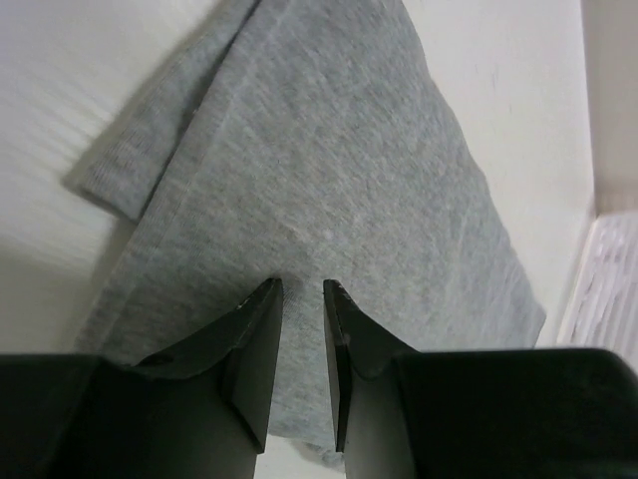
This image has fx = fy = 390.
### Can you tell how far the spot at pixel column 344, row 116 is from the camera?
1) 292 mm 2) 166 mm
2)

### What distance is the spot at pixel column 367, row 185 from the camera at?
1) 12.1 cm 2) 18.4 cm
2)

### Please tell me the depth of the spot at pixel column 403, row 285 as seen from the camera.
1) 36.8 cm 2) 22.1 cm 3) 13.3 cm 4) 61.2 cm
2)

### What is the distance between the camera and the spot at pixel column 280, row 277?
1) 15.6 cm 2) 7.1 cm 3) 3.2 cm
1)

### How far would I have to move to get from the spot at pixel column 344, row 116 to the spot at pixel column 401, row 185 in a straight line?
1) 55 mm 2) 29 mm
1)

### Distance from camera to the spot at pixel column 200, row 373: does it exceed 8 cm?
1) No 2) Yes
1)

